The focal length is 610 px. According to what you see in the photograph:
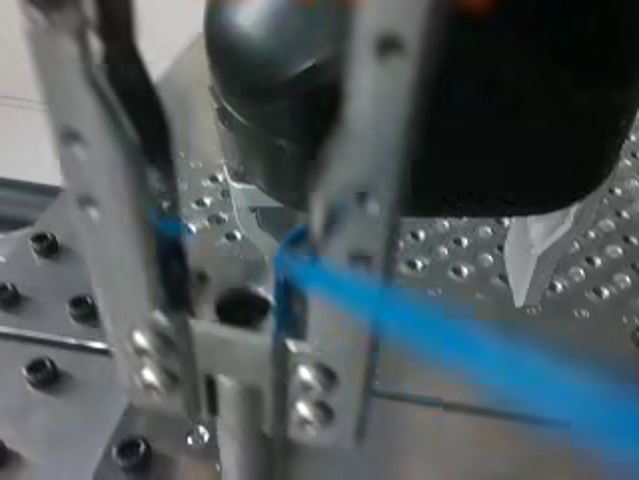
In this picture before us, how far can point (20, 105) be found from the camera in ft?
5.51

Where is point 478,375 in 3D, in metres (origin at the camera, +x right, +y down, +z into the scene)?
(0.058, 0.049, 0.217)

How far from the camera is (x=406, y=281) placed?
0.25m

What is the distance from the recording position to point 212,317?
0.07 m

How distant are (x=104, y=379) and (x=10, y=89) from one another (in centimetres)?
166.9

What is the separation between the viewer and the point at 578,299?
249mm

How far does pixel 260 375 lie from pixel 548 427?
6.42 inches

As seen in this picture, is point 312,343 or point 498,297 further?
point 498,297

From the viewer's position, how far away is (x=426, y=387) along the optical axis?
0.21 meters

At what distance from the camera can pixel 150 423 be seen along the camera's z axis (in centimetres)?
19.1

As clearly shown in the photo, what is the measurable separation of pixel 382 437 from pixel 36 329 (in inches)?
5.05

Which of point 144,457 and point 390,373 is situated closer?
point 144,457

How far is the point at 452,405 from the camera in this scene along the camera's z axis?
0.21m

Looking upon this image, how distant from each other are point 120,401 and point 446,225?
0.521ft

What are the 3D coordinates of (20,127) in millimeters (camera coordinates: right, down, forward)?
(-753, -285, 1606)

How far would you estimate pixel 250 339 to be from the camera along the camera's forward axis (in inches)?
2.64

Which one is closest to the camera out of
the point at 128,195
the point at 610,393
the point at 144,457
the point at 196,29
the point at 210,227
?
the point at 128,195

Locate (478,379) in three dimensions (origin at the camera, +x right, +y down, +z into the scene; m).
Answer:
(0.057, 0.050, 0.215)

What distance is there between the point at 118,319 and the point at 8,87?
1.80 m

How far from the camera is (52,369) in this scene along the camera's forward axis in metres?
0.21

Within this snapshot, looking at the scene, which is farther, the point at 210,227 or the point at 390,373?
the point at 210,227

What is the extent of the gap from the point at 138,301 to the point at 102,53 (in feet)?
0.09

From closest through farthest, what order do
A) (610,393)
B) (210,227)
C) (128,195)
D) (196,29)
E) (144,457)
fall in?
(128,195), (144,457), (610,393), (210,227), (196,29)
